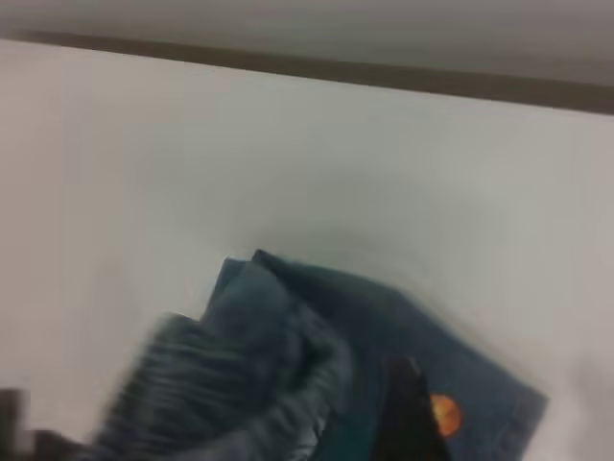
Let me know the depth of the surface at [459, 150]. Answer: around 18.2 inches
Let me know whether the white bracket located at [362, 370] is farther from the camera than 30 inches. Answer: no white bracket in this image
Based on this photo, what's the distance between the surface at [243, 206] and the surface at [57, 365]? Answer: around 9.8 inches
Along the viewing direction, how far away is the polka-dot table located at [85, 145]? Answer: polka-dot table not found
